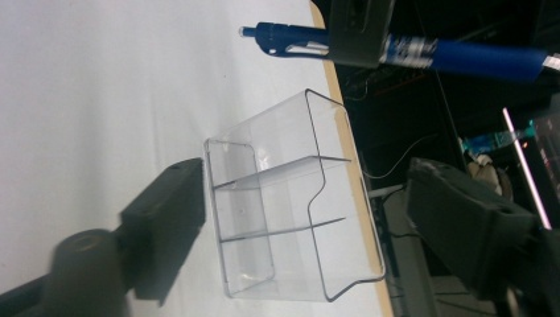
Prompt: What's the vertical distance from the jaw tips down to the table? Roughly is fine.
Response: 0.12m

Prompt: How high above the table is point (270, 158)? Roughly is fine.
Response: 0.06m

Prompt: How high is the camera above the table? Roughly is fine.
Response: 0.18m

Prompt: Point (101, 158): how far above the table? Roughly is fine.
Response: 0.00m

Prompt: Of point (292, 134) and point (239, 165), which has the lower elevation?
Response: point (239, 165)

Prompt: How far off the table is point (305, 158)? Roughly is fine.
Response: 0.09m

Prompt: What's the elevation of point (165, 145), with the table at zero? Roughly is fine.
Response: 0.00m

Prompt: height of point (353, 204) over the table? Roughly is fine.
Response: 0.09m

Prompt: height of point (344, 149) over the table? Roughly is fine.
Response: 0.09m

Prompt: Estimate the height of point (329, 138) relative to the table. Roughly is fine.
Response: 0.08m

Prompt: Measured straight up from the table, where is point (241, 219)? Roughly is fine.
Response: 0.03m

